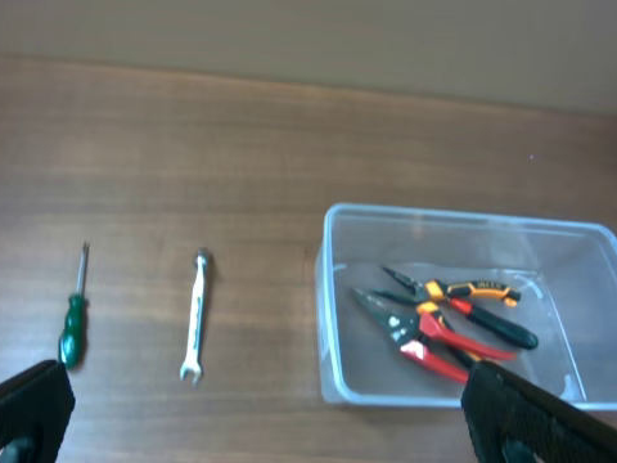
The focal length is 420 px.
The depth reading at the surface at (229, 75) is 61 centimetres.
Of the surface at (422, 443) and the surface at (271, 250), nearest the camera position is the surface at (422, 443).
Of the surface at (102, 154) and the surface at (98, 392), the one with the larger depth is the surface at (102, 154).
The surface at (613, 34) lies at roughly 59 centimetres from the camera.
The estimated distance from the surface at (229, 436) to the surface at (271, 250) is 20 centimetres.
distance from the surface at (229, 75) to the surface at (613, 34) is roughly 53 centimetres
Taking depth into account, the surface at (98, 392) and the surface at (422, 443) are 31 centimetres apart.
